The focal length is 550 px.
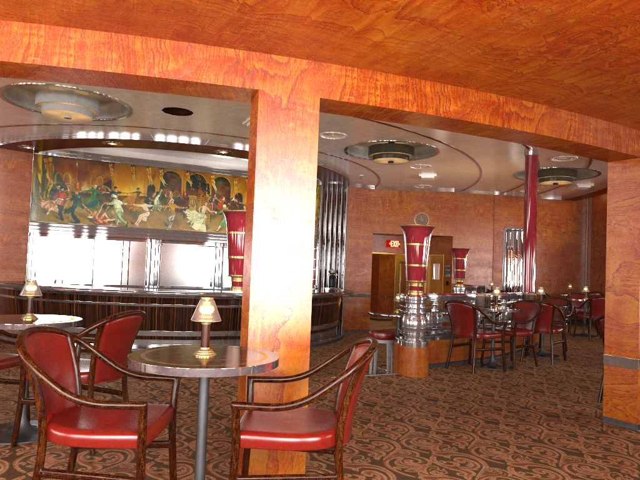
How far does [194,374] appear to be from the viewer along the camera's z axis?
209 centimetres

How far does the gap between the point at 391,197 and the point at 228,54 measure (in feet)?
36.8

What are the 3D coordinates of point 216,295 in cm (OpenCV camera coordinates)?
(-171, 80, 917)

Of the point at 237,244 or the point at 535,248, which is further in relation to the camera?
the point at 535,248

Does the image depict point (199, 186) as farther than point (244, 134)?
Yes

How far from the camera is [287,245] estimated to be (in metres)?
2.97

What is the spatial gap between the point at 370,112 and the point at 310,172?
1.93ft

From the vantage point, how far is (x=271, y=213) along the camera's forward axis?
295 centimetres

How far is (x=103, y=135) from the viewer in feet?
30.5

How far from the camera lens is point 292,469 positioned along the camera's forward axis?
295 centimetres

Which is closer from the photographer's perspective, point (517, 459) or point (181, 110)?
point (517, 459)

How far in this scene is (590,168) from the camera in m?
10.5

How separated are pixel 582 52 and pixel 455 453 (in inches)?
94.5

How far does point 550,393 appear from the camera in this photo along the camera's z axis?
5.34 meters

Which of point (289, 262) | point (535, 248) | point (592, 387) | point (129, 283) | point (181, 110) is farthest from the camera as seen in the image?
point (129, 283)

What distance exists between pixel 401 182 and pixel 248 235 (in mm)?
10366

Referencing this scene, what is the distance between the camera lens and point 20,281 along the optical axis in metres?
10.5

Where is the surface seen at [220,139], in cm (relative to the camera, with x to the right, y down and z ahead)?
(-165, -181, 924)

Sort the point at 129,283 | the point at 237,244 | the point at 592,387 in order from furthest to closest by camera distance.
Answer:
the point at 129,283
the point at 592,387
the point at 237,244

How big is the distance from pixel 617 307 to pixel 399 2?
10.4 feet

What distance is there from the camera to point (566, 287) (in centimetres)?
1447

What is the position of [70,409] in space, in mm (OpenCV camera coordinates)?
(-1099, 713, 2440)

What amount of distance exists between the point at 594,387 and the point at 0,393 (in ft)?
18.3
